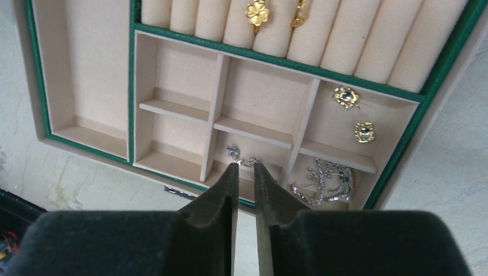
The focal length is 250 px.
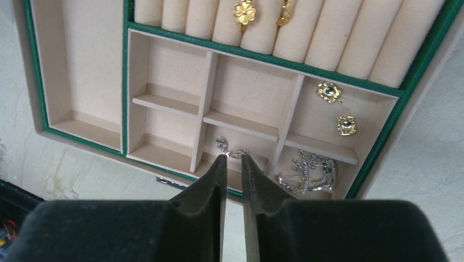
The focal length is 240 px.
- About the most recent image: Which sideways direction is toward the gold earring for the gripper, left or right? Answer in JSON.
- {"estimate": "right"}
